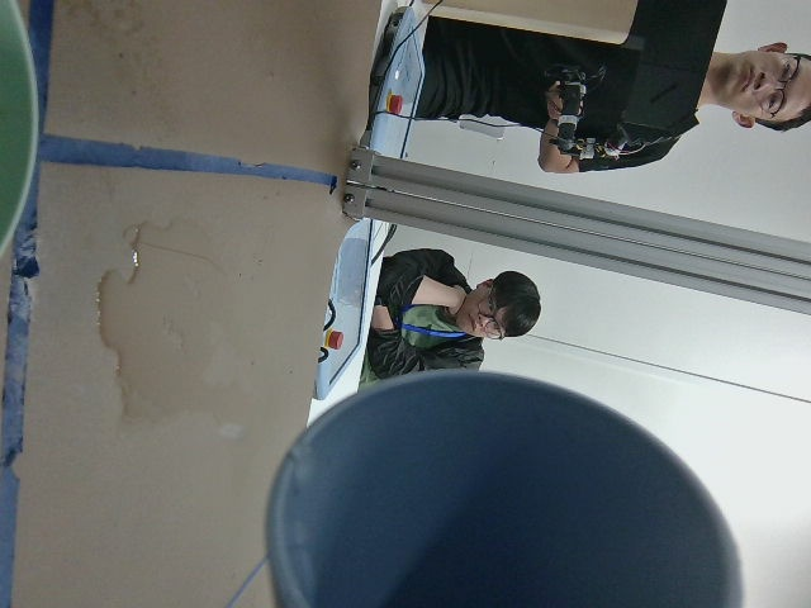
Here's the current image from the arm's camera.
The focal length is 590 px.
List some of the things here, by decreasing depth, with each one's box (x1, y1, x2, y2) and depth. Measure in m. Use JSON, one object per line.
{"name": "red emergency stop button", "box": [386, 94, 403, 115], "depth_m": 0.926}
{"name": "red emergency stop button", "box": [324, 329, 343, 350], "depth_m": 0.908}

